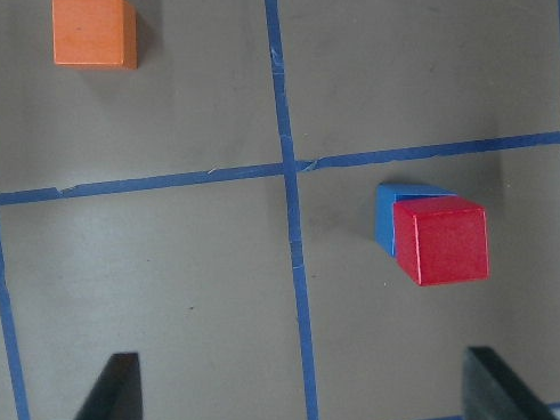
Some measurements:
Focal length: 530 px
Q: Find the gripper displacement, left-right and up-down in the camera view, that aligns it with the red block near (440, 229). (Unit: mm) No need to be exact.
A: right by 106, then up by 2
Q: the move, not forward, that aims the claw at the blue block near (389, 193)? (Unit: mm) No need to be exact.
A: right by 87, then up by 18
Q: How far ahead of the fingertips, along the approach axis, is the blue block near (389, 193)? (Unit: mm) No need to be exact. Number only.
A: 247
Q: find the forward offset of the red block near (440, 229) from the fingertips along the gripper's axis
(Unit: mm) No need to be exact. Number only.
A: 185
